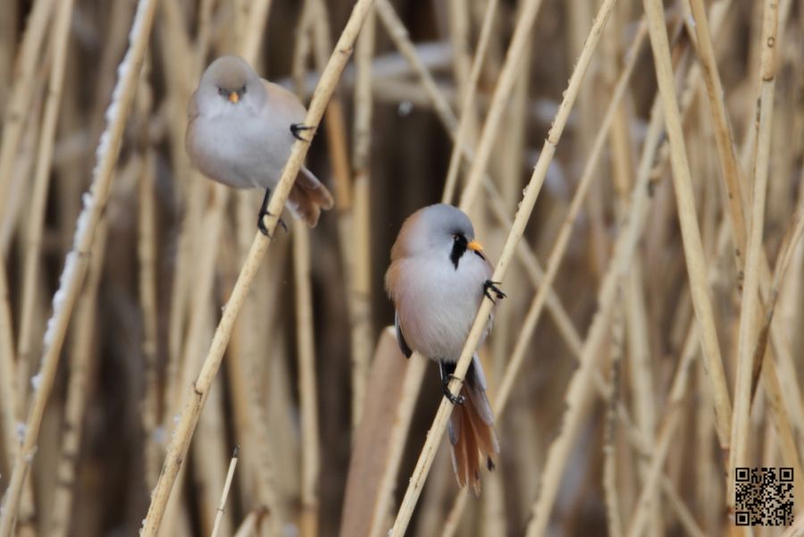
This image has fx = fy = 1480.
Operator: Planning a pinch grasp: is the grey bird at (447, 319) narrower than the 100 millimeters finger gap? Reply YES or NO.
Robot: YES
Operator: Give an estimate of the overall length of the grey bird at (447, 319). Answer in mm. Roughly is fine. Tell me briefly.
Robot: A ruler laid along the grey bird at (447, 319) would read about 145 millimeters.
